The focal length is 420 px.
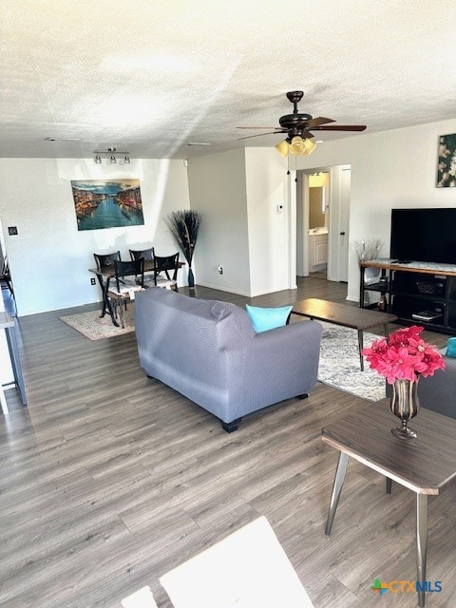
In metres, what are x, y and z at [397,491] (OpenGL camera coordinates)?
(0.95, -1.06, -2.34)

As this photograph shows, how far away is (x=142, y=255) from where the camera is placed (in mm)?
6777

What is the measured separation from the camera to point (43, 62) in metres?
2.32

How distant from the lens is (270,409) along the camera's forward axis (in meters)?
3.32

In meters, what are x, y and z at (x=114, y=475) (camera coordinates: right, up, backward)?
(-0.71, -1.07, -2.61)

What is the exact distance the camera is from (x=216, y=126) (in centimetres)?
451

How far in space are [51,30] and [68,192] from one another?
17.3 ft

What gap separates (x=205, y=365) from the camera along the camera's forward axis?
299 cm

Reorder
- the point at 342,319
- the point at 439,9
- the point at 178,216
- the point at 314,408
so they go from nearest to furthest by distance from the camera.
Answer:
1. the point at 439,9
2. the point at 314,408
3. the point at 342,319
4. the point at 178,216

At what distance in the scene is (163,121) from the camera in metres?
4.04

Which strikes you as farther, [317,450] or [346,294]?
[346,294]

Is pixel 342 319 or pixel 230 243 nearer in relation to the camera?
pixel 342 319

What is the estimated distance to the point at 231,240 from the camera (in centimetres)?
729

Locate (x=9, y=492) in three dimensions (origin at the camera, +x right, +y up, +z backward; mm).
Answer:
(-1304, -1128, -2490)

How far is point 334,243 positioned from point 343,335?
135 inches

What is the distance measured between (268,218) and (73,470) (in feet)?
17.3

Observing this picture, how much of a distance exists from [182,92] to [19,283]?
483cm

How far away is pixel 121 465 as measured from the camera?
270 centimetres

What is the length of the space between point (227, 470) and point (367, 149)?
4930 millimetres

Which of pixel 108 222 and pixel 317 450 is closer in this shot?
pixel 317 450

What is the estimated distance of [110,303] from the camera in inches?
243

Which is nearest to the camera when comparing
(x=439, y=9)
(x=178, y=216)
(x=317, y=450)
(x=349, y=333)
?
(x=439, y=9)

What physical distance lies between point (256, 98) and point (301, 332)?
190 centimetres
